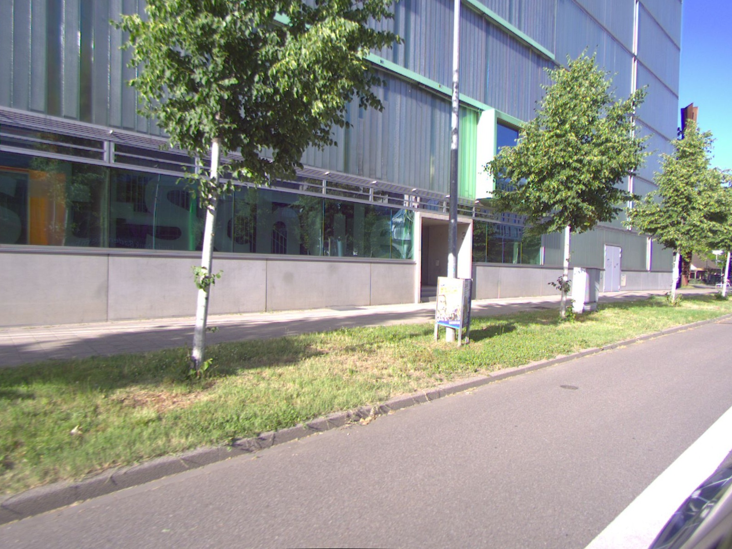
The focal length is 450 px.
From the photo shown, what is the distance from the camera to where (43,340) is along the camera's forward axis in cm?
680

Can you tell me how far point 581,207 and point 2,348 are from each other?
11930 millimetres

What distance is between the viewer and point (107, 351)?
21.1 ft

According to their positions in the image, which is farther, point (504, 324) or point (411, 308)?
point (411, 308)

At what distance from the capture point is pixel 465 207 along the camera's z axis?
17552 mm

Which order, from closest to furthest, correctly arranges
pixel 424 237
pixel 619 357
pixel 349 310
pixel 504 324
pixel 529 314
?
pixel 619 357, pixel 504 324, pixel 349 310, pixel 529 314, pixel 424 237

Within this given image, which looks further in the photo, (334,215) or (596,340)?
(334,215)

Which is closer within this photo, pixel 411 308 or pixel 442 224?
pixel 411 308

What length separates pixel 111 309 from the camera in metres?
9.09

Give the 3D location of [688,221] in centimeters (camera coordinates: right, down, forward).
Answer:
(1297, -208, 1910)

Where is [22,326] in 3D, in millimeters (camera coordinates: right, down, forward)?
(-6160, 904, 7797)

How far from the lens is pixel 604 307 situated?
1592 centimetres

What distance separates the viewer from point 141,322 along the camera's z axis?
8933mm

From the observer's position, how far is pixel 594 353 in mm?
8523

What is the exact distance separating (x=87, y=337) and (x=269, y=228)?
57.2m

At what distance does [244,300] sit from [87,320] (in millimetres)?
3498

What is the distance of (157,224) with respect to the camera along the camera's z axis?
9.73 m

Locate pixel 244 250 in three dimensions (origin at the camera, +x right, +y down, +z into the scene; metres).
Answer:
(-3.04, -0.58, 11.22)

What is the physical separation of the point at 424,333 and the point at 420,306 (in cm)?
432

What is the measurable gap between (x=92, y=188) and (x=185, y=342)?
850 centimetres

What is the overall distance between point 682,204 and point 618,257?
32.7 feet

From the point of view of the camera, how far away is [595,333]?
1007 centimetres

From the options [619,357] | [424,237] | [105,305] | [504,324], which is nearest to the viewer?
[619,357]
